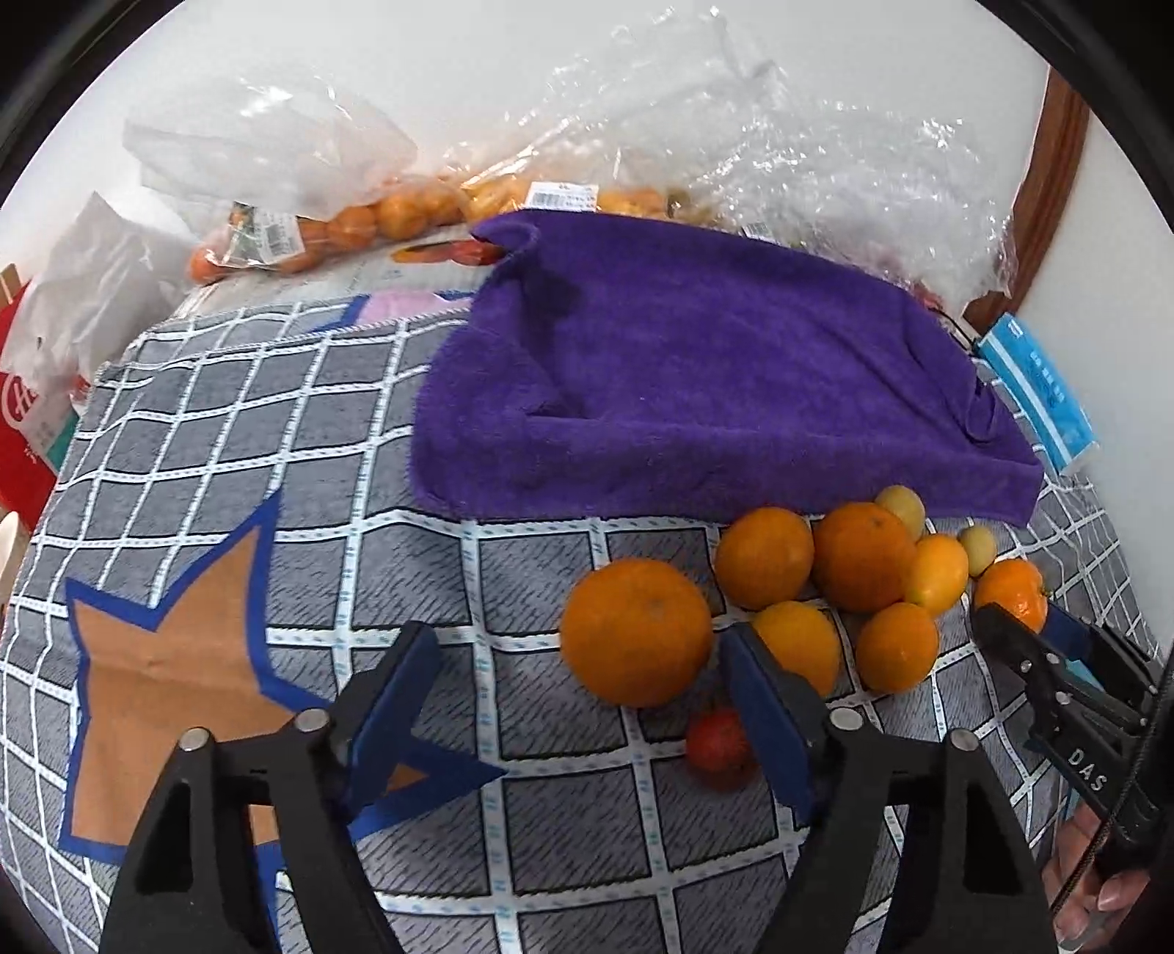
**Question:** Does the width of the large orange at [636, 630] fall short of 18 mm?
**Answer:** No

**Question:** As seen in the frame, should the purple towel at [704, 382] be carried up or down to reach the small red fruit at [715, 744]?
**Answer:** down

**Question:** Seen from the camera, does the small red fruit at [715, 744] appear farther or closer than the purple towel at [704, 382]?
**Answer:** closer

